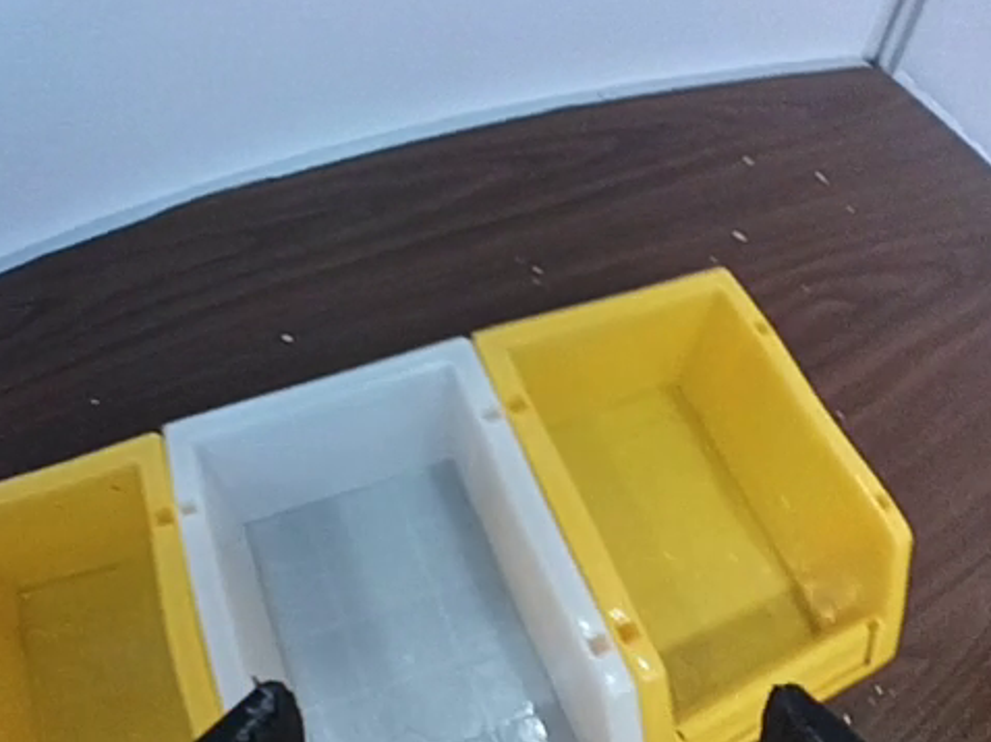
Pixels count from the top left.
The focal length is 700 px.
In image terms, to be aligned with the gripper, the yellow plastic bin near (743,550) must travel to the left.
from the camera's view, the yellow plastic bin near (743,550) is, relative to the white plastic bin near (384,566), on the right.
